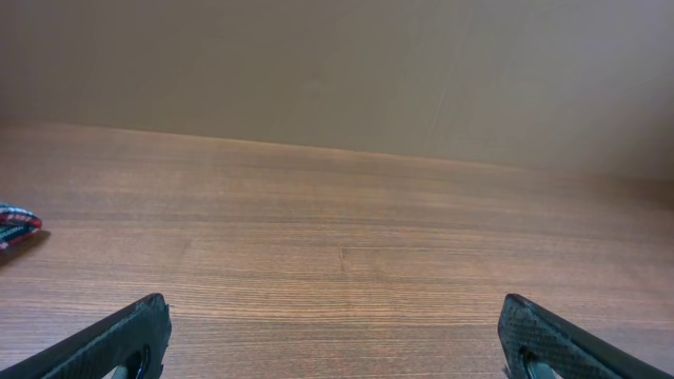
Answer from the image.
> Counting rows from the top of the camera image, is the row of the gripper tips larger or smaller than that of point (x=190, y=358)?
smaller
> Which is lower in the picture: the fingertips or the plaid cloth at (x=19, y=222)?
the fingertips
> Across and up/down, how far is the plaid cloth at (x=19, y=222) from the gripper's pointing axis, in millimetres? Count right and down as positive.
(-303, 98)
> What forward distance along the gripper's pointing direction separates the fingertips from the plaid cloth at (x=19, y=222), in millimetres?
205
